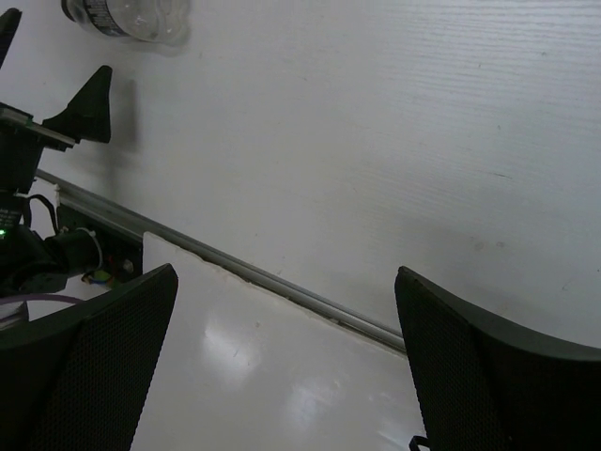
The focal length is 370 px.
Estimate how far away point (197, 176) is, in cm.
41.4
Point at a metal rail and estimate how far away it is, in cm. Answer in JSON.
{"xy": [119, 218], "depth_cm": 51.0}
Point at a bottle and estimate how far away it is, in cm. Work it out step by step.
Pixel: (151, 21)
Endpoints: (78, 22), (184, 22)
Size in the image = 184 − 78 = 106 px
Actual size ≈ 10.7 cm
Depth = focal length × actual size / size in the image = 370 × 10.7 / 106 = 37.3 cm
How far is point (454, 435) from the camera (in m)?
0.09
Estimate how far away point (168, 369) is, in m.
0.53
